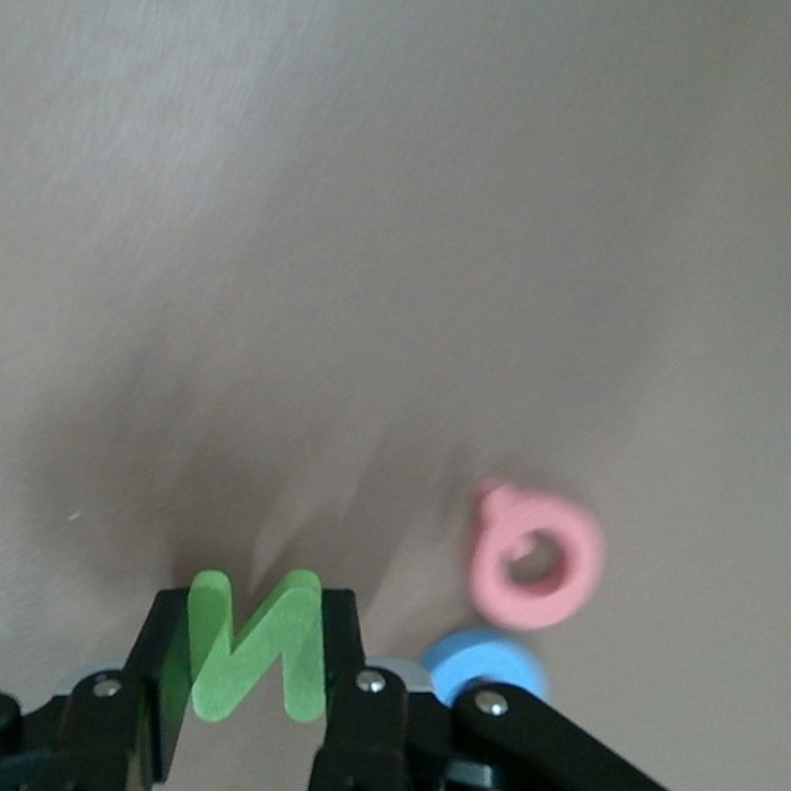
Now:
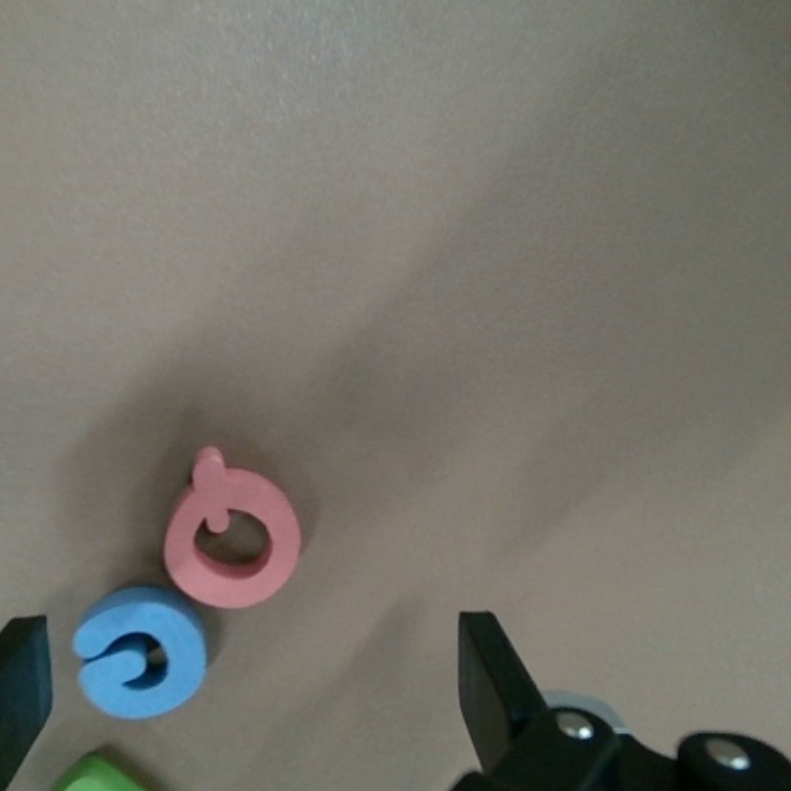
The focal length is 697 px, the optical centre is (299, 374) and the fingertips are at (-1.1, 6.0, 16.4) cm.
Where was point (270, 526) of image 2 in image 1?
[563, 537]
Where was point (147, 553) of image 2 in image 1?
[454, 601]
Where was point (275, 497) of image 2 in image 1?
[563, 508]
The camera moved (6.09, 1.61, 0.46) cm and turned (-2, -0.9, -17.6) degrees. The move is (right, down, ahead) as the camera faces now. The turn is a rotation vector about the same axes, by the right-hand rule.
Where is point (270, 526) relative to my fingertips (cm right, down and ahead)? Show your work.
Match in image 1: (563, 537)
Lens distortion: small
Corrected for the turn = (563, 537) rotated by (2, 0.9, 17.6) degrees = (515, 586)
Parallax in x = 515 - 270 = 245 px
Pixels from centre = 515 - 299 = 216 px
Depth = (focal length * move right - pixels from centre * move ahead) / parallax = (697 * 6.09 - 216 * 0.46) / 245 = (4244.73 - 99.36) / 245 = 4145.37 / 245 = 16.9 cm
Right of the camera = (x - centre x) * depth / focal length = (270 - 299) * 16.9 / 697 = -0.7 cm
Down from the camera = (y - centre y) * depth / focal length = (526 - 374) * 16.9 / 697 = 3.7 cm
From the fingertips = (right, down, depth) - fingertips = (-0.7, 3.7, 16.9) - (-1.1, 6.0, 16.4) = (0.4, -2.3, 0.5) cm
Between the fingers? no
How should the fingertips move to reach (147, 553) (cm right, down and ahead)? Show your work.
Match in image 1: (454, 601)
Lens distortion: small
Corrected for the turn = (454, 601) rotated by (2, 0.9, 17.6) degrees = (392, 613)
Parallax in x = 392 - 147 = 245 px
Pixels from centre = 392 - 299 = 93 px
Depth = (focal length * move right - pixels from centre * move ahead) / parallax = (697 * 6.09 - 93 * 0.46) / 245 = (4244.73 - 42.78) / 245 = 4201.95 / 245 = 17.2 cm
Right of the camera = (x - centre x) * depth / focal length = (147 - 299) * 17.2 / 697 = -3.8 cm
Down from the camera = (y - centre y) * depth / focal length = (553 - 374) * 17.2 / 697 = 4.4 cm
From the fingertips = (right, down, depth) - fingertips = (-3.8, 4.4, 17.2) - (-1.1, 6.0, 16.4) = (-2.7, -1.6, 0.8) cm
Between the fingers? maybe
